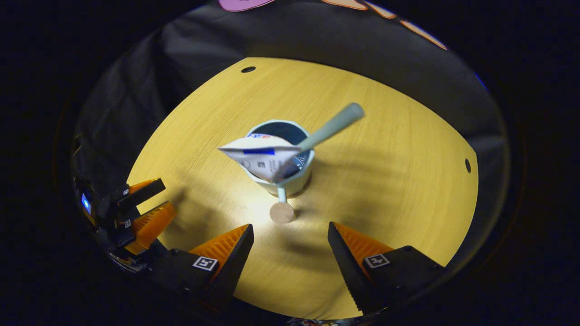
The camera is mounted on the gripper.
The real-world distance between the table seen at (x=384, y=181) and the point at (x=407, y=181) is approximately 57mm.
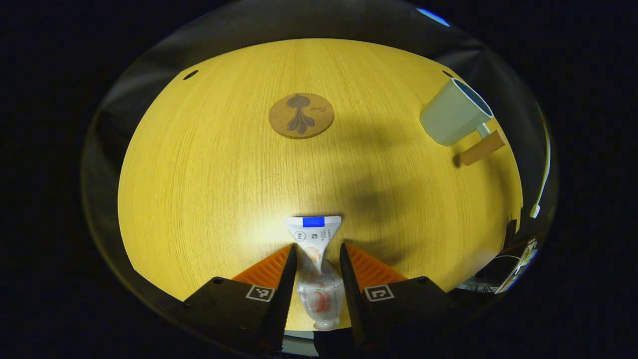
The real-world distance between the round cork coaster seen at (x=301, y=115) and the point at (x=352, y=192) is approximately 130mm.
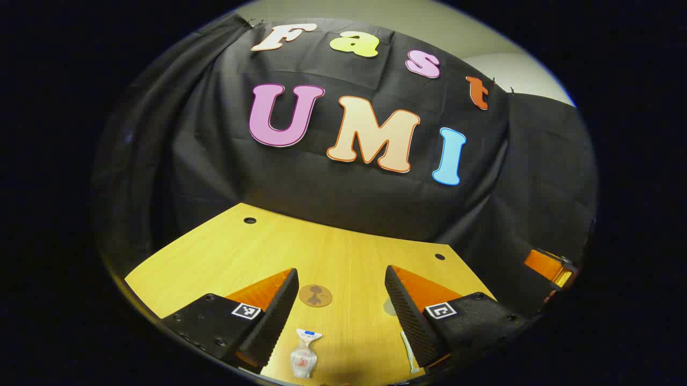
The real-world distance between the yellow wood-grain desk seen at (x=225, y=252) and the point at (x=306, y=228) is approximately 347mm.
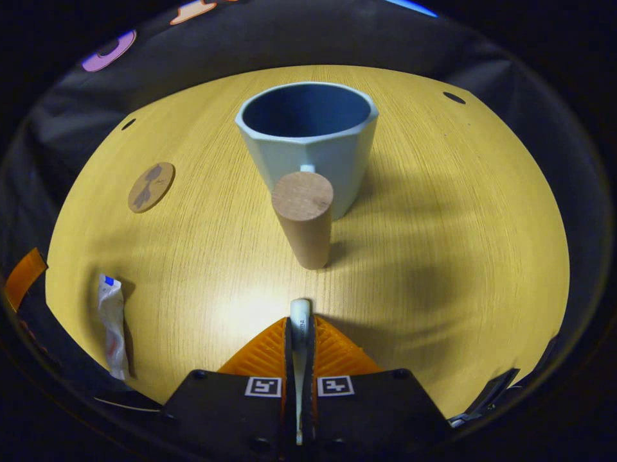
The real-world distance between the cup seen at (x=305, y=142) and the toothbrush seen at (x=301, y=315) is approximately 123mm.
